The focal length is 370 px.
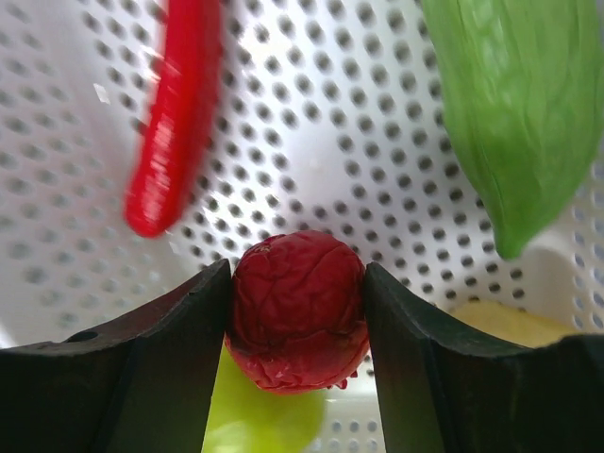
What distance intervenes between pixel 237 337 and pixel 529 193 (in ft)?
0.360

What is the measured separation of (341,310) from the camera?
124 millimetres

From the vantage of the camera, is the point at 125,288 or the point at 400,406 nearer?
the point at 400,406

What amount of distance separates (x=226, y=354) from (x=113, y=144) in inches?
4.61

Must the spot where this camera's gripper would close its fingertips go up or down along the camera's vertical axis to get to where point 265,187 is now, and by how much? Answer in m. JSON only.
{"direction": "up", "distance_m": 0.037}

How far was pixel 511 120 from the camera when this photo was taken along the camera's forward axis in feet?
0.375

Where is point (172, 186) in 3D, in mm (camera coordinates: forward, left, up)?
(165, 61, 17)

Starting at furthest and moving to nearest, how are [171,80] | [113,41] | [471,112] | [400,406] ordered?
[113,41] → [171,80] → [471,112] → [400,406]

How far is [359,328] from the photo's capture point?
0.423 feet

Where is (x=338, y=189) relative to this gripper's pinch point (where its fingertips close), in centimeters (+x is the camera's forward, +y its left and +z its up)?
(2.9, -1.9, 3.5)

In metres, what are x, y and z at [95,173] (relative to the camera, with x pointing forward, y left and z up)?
(0.179, 0.104, 0.025)

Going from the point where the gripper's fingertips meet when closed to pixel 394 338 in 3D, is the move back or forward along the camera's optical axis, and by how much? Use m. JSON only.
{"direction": "back", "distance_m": 0.057}

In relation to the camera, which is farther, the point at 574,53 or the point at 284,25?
the point at 284,25

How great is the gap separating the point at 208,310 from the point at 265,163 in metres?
0.086

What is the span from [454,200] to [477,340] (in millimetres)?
109

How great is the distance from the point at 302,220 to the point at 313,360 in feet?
0.268

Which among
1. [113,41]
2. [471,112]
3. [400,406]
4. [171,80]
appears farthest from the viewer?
[113,41]

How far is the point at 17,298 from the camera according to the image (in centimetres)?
14.2

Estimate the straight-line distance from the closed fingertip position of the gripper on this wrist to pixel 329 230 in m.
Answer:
0.045

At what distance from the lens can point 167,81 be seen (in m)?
0.145

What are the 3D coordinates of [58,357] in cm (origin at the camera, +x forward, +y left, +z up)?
(4.9, 3.3, -1.8)

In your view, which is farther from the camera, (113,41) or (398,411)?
(113,41)

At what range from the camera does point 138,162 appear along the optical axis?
161 millimetres

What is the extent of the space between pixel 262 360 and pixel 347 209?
86 mm

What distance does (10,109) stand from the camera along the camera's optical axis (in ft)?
0.489

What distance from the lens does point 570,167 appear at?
0.389ft

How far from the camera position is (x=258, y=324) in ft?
0.399
